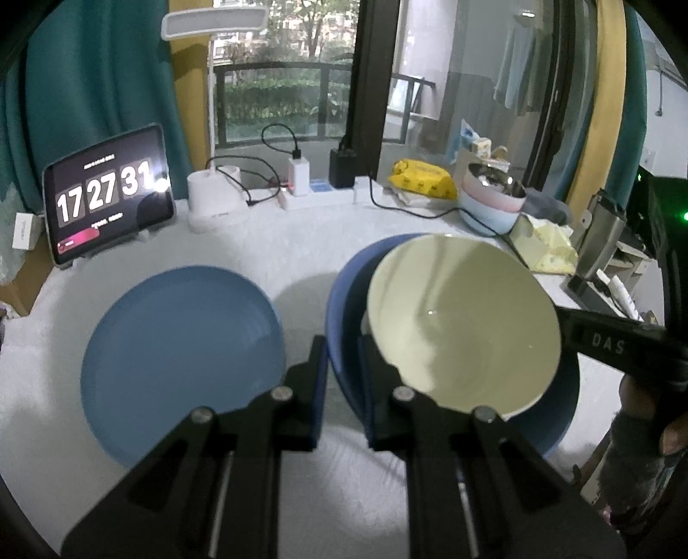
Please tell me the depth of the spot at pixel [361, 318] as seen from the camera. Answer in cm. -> 13.8
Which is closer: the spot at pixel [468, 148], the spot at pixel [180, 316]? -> spot at pixel [180, 316]
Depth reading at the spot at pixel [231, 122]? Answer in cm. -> 47.1
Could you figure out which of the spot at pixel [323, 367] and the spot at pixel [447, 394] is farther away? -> spot at pixel [447, 394]
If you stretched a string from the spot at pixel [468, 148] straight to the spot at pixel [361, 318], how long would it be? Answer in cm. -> 52.0
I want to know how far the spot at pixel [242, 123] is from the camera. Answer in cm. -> 48.4
